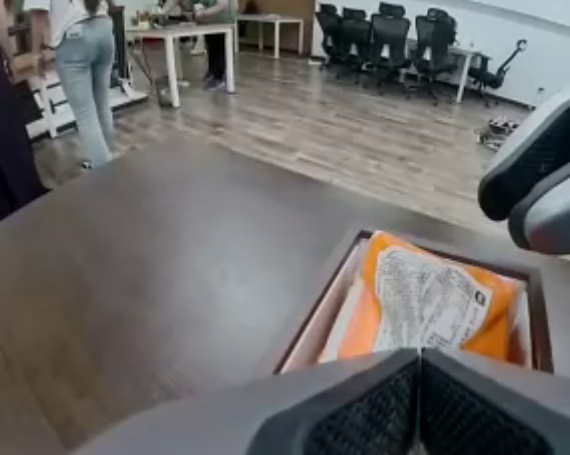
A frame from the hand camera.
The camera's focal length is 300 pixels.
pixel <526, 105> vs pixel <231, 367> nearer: pixel <231, 367>
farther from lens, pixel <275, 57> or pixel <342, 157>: pixel <275, 57>
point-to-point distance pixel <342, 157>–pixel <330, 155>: 0.3 ft
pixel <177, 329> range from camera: 0.9 ft
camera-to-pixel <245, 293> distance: 0.9 ft
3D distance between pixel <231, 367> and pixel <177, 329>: 0.2 ft
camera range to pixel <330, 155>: 7.0 ft
